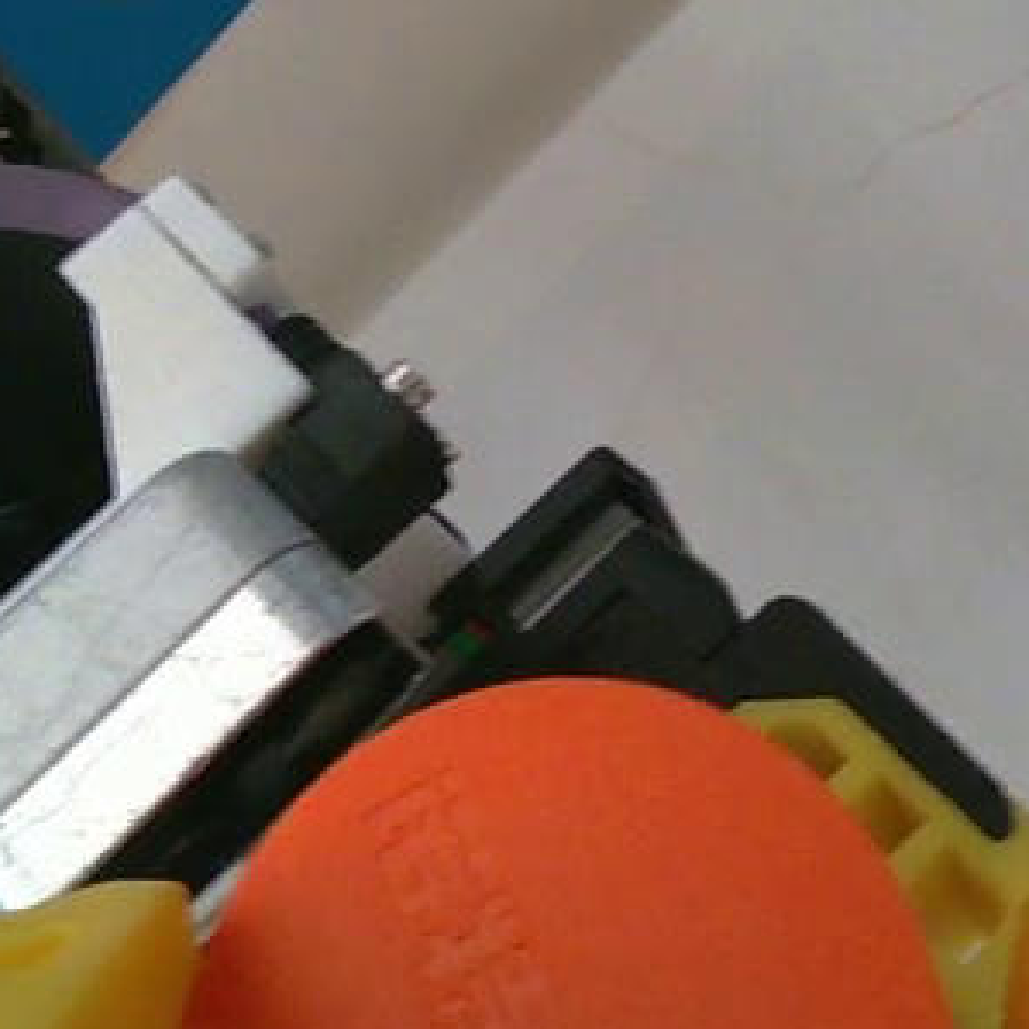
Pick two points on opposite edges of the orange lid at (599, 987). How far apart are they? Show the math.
Real size ~ 4.5 cm
Edge pixels: (197, 987), (937, 987)
Apparent size = 937 - 197 = 740 px
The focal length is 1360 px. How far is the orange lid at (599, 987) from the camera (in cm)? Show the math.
Depth = focal length * real size / apparent size = 1360 * 4.5 / 740 = 8.3 cm
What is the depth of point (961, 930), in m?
0.155
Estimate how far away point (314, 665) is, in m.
0.114
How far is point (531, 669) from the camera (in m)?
0.171
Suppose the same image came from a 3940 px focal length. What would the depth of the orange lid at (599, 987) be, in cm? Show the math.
Depth = focal length * real size / apparent size = 3940 * 4.5 / 740 = 24.0 cm
